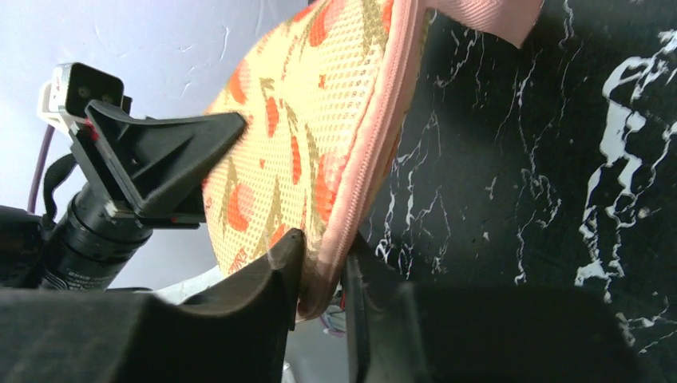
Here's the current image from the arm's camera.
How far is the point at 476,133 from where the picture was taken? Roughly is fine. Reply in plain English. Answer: Measured from the camera, the point at 476,133 is 0.26 meters away.
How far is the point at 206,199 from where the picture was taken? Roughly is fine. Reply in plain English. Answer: Measured from the camera, the point at 206,199 is 0.22 meters away.
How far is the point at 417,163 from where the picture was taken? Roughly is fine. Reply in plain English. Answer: Measured from the camera, the point at 417,163 is 0.33 meters away.
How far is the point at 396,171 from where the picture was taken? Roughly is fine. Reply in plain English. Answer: Measured from the camera, the point at 396,171 is 0.36 meters away.
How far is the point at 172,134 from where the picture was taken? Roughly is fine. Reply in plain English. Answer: Measured from the camera, the point at 172,134 is 0.23 meters away.
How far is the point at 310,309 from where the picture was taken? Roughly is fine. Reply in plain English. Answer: Measured from the camera, the point at 310,309 is 0.13 meters away.
